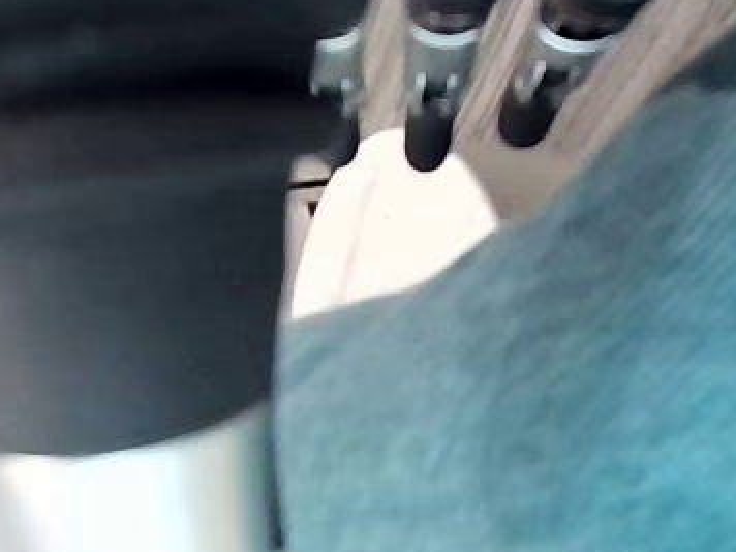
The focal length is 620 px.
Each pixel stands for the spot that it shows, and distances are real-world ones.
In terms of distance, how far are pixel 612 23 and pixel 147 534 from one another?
0.13m

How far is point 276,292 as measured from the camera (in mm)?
70

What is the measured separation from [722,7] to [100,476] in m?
0.80

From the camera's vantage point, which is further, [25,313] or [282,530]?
[282,530]

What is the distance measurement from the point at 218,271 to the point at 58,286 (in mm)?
15

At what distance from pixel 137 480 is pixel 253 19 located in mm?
47

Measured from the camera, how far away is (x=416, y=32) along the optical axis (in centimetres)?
16.1

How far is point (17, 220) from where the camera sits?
5.1 cm

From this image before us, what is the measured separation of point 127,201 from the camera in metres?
0.06

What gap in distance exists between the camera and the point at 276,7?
5.8cm

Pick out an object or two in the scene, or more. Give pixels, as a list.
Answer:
- cloth (637,472)

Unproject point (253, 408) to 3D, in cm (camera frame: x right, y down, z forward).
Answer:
(-1.3, 1.5, 6.9)

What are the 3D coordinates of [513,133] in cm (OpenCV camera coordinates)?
(4.5, -4.5, 20.1)

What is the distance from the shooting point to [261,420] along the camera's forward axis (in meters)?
0.07

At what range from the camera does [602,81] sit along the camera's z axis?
0.81m

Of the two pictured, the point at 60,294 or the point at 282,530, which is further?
the point at 282,530

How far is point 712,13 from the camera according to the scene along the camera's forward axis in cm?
69.5
